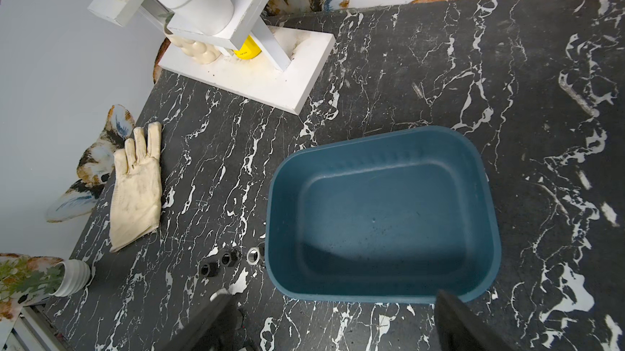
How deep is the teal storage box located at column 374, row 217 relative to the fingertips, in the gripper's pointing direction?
19.5 centimetres in the pointing direction.
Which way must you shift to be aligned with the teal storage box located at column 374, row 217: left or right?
The teal storage box located at column 374, row 217? right.
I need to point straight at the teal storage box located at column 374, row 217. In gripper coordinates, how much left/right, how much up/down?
It's 4.8 centimetres to the right and 10.9 centimetres down in the gripper's frame.
